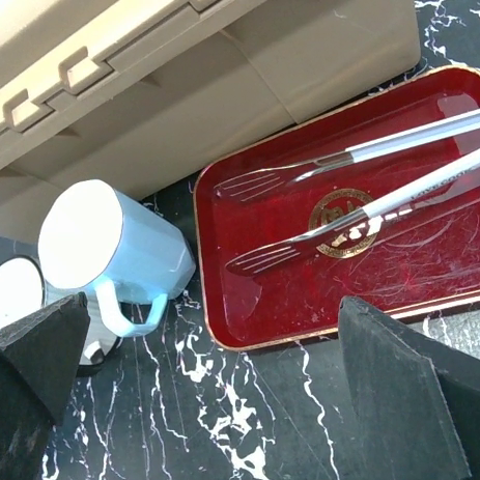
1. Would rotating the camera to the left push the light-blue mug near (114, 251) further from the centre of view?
no
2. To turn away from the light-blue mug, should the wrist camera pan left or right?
right
